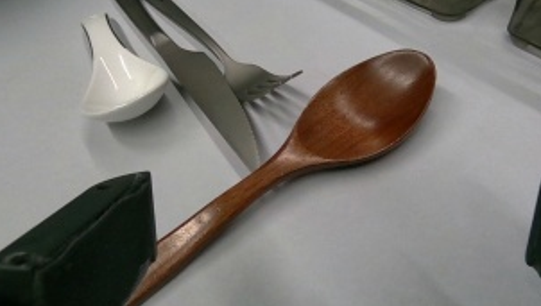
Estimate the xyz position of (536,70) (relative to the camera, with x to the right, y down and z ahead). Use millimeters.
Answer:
(121, -38, 167)

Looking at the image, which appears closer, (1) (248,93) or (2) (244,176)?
(2) (244,176)

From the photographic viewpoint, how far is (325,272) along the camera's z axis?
12.8 cm

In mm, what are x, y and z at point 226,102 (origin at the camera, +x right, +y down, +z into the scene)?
(-20, -23, 184)

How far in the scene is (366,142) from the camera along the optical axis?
0.149 metres

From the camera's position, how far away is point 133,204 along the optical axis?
0.245 ft

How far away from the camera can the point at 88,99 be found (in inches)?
7.54

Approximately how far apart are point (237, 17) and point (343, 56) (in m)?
0.079

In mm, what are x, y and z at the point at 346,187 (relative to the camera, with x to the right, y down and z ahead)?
(29, 13, 148)

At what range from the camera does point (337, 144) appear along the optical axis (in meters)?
0.151

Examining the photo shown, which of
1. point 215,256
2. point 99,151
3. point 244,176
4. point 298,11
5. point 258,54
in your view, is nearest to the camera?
point 215,256

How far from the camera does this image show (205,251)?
0.142 meters

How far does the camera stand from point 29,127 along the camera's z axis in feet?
0.680

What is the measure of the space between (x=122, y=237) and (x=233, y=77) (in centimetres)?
13.8

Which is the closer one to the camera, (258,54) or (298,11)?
(258,54)

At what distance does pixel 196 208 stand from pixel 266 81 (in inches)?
2.90

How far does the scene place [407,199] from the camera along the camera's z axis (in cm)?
13.9

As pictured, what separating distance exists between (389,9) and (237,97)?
105 mm

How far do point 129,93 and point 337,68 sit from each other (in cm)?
10.0

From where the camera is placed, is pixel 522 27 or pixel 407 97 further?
pixel 522 27

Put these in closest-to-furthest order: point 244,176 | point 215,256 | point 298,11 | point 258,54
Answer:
1. point 215,256
2. point 244,176
3. point 258,54
4. point 298,11

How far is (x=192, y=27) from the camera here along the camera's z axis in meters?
0.236

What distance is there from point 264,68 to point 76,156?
3.86 inches
